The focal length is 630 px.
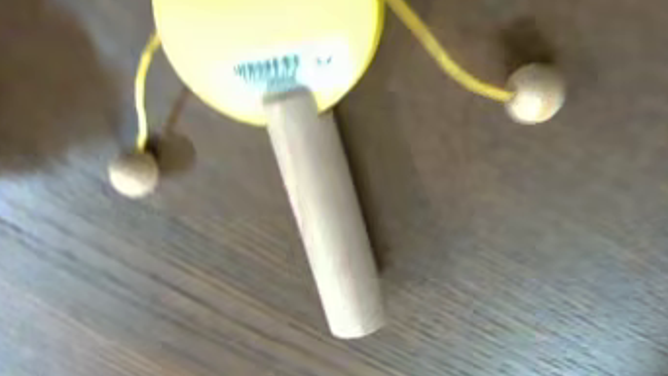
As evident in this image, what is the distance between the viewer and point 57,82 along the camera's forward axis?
0.558 ft

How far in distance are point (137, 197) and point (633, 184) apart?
12.7 cm

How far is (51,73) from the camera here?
170mm

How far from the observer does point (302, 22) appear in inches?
5.22

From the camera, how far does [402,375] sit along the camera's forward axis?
0.573 feet

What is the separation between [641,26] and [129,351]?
16.7cm

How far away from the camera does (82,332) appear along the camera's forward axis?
200 millimetres

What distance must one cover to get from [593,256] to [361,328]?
59mm

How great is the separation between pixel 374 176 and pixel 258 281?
0.152 ft

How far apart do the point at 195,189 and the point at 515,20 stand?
0.091 m

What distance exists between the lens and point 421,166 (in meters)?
0.151

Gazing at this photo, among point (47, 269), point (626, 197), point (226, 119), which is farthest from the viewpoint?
point (47, 269)

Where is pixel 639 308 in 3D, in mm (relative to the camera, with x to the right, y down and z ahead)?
(76, 30, 148)

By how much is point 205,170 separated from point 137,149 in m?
0.018

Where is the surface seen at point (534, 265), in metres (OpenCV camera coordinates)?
(0.050, 0.019, 0.152)

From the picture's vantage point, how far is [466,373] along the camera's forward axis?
0.169 metres

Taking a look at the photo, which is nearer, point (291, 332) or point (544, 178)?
point (544, 178)

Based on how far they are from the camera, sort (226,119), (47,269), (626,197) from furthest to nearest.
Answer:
(47,269), (226,119), (626,197)

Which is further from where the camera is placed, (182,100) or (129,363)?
(129,363)

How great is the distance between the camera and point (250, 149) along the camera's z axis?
6.38 inches

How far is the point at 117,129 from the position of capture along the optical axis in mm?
170

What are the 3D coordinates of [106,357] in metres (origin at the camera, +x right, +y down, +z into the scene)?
(-0.069, 0.052, 0.201)

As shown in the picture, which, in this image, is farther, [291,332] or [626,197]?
[291,332]
